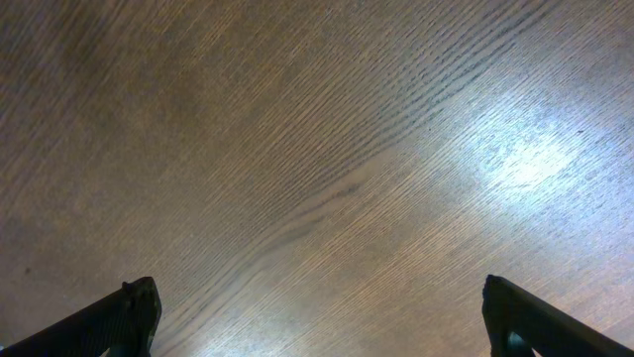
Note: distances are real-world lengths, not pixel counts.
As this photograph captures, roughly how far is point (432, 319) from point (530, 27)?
0.24 meters

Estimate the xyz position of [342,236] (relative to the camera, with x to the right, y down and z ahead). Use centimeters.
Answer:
(2.2, 4.6, 24.9)

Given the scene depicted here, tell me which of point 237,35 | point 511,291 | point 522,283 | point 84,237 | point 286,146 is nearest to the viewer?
point 511,291

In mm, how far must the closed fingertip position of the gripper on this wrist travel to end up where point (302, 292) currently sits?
186

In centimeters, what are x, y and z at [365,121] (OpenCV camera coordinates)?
(3.4, -3.7, 21.5)

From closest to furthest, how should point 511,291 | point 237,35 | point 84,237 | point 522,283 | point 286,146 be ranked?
point 511,291 < point 237,35 < point 286,146 < point 84,237 < point 522,283

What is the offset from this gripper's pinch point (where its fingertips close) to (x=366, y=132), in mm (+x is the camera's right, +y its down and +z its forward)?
(35, -65, 123)

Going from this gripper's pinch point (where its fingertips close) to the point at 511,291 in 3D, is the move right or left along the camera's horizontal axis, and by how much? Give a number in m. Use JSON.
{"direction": "right", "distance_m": 0.051}

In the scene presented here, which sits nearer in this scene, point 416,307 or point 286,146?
point 286,146

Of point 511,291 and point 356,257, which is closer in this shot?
point 511,291

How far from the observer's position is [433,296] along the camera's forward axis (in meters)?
0.27

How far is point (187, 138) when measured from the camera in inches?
8.57

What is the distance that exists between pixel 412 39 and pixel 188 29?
0.445 ft

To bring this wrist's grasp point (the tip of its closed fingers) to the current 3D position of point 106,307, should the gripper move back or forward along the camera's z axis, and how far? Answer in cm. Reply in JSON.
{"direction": "back", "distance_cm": 1.9}

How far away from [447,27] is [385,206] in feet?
0.41

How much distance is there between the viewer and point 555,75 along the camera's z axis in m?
0.20

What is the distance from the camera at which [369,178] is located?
231mm

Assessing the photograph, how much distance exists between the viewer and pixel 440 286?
0.887 feet

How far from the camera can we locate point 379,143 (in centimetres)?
22.1

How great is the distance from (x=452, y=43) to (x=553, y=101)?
0.08m

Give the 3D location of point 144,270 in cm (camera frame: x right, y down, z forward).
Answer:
(-13.8, 7.5, 25.9)

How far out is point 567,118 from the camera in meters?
0.22

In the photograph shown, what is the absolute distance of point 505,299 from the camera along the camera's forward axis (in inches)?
3.17

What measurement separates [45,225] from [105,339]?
0.23 m

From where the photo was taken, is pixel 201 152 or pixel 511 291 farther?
pixel 201 152

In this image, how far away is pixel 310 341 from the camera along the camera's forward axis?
293mm

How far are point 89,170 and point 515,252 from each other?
0.33 metres
